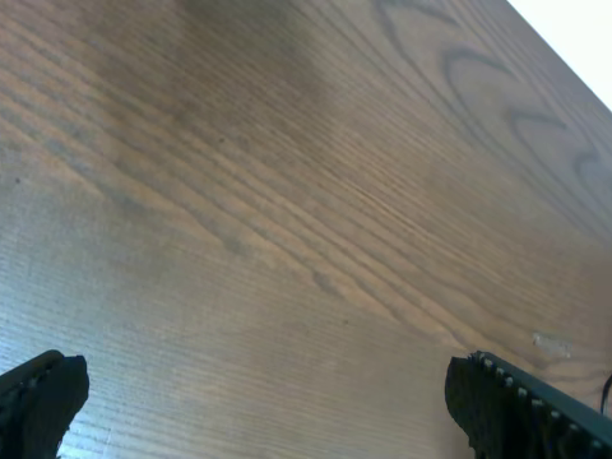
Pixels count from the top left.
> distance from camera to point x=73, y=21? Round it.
24 cm
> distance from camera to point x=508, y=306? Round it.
47 cm
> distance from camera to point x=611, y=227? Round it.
57 cm
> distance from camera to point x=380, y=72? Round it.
36 cm
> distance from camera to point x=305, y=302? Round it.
34 cm
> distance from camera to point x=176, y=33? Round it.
27 cm
